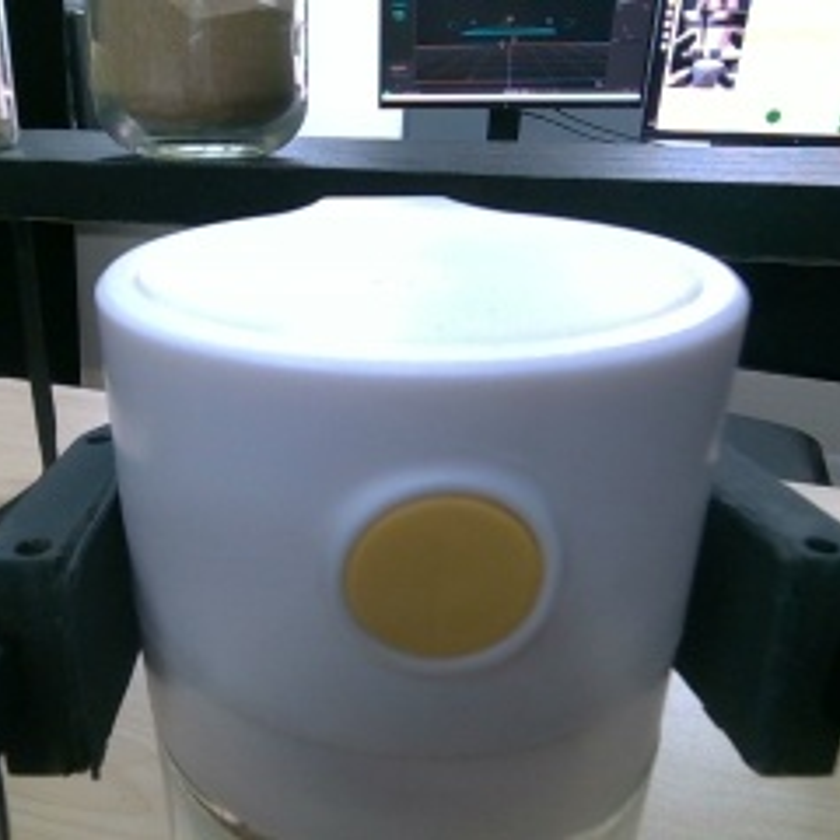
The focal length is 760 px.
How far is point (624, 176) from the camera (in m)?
0.165
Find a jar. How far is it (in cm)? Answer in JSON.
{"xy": [194, 61], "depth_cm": 18.7}
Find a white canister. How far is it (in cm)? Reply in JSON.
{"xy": [421, 376], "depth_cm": 4.5}
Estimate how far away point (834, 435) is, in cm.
136.0
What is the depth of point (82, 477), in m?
0.081
